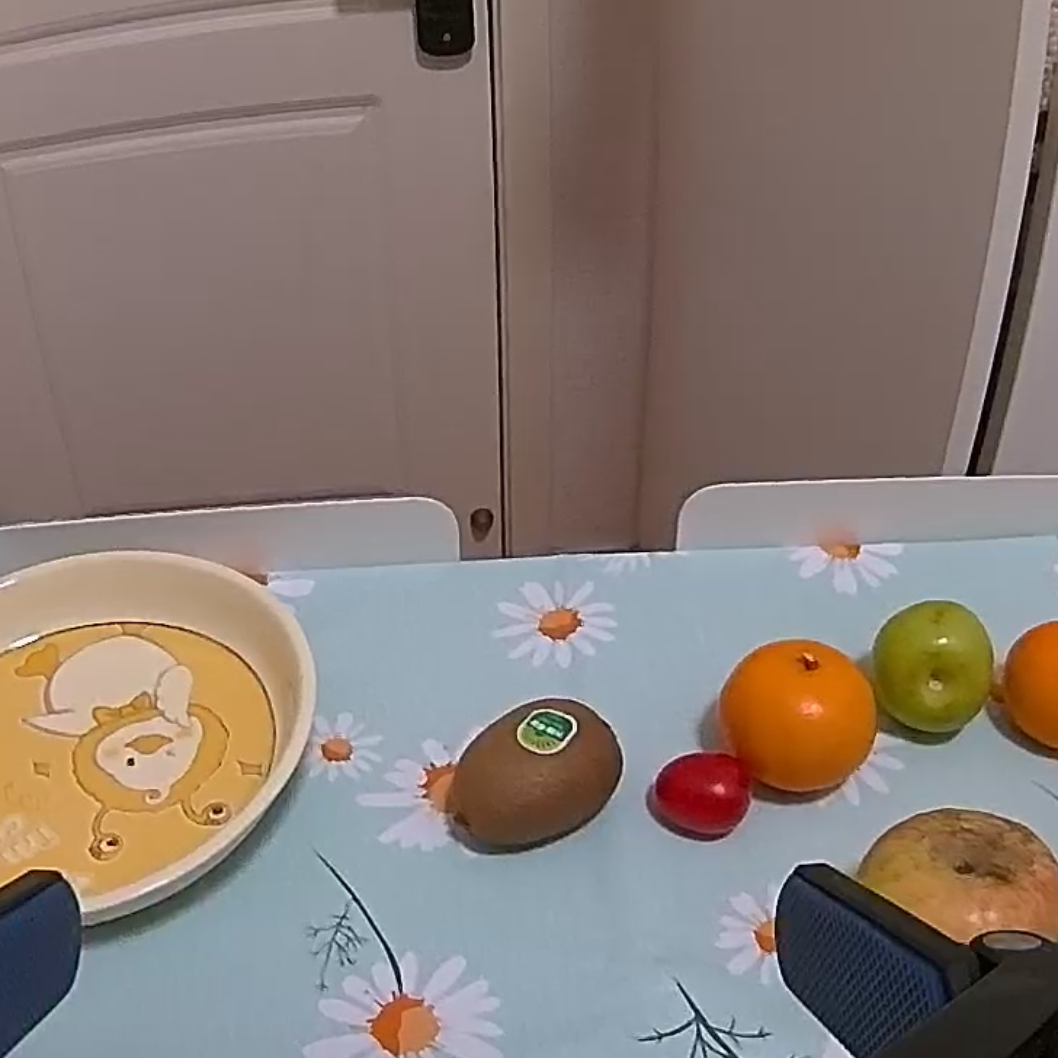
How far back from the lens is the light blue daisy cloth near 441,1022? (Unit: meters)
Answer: 0.337 meters
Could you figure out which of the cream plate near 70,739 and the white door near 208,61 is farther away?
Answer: the white door
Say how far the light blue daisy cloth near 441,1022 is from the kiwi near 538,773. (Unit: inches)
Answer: 3.6 inches
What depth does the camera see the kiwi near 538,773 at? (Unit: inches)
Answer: 14.7 inches
